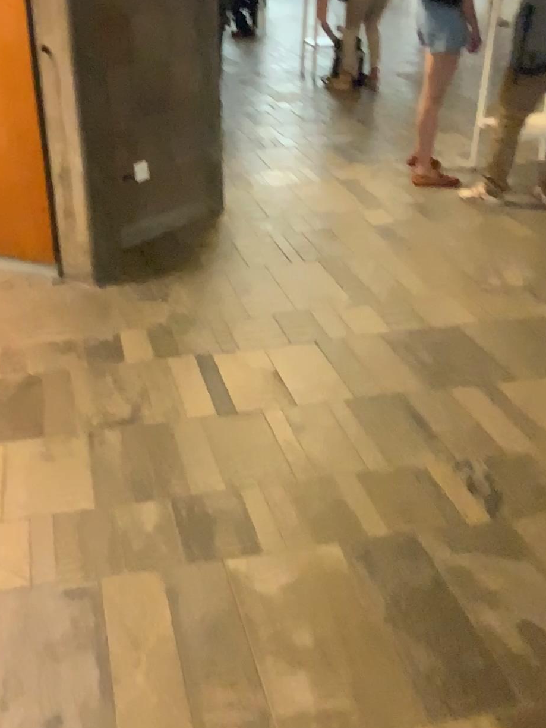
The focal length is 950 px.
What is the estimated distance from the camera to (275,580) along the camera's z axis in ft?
7.68

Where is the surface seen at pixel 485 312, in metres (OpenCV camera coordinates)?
(0.87, -0.21, 3.95)

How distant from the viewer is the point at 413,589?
2.31 meters

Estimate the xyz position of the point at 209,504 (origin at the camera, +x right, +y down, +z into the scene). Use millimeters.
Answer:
(-179, 393, 2649)

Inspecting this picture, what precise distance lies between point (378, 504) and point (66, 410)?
114cm

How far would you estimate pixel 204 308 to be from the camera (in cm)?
404

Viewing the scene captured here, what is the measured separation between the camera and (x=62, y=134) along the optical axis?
3979 mm

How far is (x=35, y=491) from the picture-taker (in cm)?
271

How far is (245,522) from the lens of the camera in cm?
257

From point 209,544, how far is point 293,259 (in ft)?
7.65

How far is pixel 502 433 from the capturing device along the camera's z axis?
301 cm

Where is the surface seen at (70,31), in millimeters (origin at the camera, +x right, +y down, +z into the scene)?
(-829, -1363, 3858)

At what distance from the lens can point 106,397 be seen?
327 cm

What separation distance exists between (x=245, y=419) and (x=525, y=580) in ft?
3.61

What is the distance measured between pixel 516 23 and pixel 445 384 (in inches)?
89.9

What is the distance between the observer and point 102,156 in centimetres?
424
